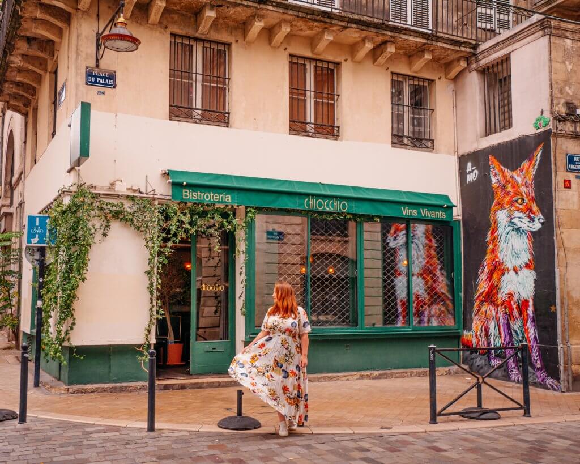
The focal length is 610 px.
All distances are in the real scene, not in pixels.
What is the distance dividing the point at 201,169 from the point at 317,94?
9.59 ft

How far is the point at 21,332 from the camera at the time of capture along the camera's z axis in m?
14.8

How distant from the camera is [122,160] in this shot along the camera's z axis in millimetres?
9930

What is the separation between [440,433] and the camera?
711 cm

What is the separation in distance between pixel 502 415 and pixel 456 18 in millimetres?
8259

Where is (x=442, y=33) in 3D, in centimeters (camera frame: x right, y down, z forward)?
(305, -397, 1213)

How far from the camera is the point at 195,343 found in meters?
10.5

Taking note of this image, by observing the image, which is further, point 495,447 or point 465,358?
point 465,358

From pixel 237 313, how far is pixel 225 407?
97.8 inches

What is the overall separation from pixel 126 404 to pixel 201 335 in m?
2.37

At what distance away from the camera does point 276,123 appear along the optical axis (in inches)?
440

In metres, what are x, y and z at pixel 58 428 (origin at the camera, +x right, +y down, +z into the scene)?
(-2.70, 2.28, 7.07)

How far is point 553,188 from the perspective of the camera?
10273mm

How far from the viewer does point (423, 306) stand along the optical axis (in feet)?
39.4

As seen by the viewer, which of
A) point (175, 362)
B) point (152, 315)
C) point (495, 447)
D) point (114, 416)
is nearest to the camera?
point (495, 447)

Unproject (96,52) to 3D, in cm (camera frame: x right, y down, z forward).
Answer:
(-315, -292, 988)

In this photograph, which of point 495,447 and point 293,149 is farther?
point 293,149

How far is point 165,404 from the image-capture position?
8.52 m

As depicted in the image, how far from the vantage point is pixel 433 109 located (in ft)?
41.9

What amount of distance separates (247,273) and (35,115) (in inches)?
291

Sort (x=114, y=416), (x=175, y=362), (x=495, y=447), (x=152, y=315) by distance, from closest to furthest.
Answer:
(x=495, y=447) → (x=114, y=416) → (x=152, y=315) → (x=175, y=362)

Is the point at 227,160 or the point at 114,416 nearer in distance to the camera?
the point at 114,416

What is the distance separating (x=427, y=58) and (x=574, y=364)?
6354 millimetres
